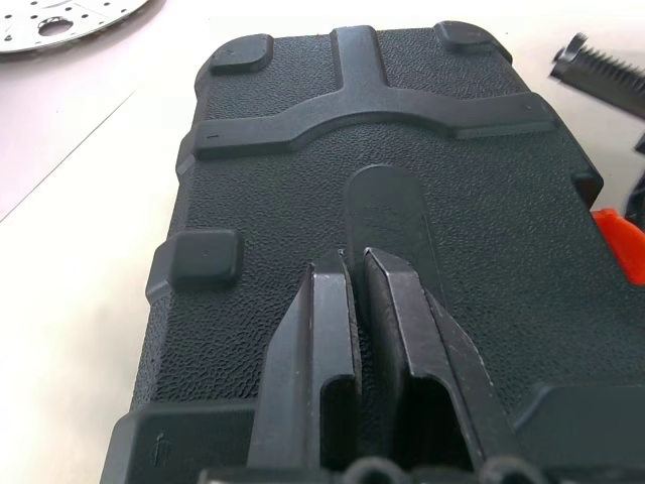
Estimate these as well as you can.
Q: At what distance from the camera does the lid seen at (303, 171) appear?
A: Approximately 12.1 centimeters.
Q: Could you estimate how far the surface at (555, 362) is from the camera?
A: About 8.8 centimeters from the camera.
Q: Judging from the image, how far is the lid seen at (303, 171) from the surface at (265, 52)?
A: Around 6.5 centimeters, point to point.
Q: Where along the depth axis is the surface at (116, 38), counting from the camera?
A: That's 24.0 centimeters.
